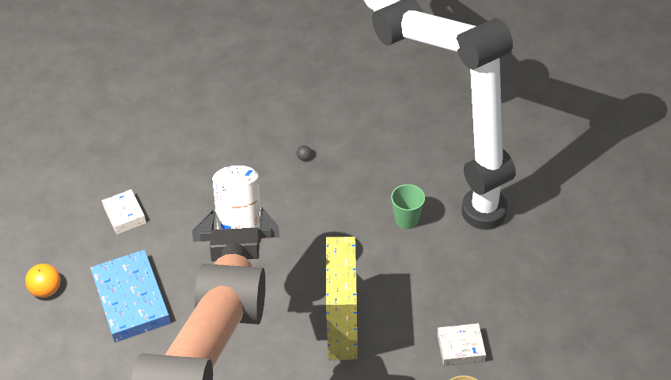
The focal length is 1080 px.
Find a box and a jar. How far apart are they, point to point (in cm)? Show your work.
Box: pixel (461, 344), depth: about 219.1 cm
Jar: pixel (236, 198), depth: about 200.5 cm
Gap across the image: about 52.9 cm
Depth gap = 219.1 - 200.5 = 18.6 cm
Total distance = sqrt(gap across the image^2 + depth gap^2) = sqrt(52.9^2 + 18.6^2) = 56.1 cm
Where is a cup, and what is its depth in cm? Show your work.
Pixel: (407, 205)
Edge pixels: (407, 184), (407, 228)
Size in the image = 228 - 184 = 44 px
True size: about 9.6 cm
Distance from the camera = focal length * true size / size in the image = 1080 * 9.6 / 44 = 235.6 cm
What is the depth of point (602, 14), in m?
2.861
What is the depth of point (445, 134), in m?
2.597
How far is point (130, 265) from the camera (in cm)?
232.3
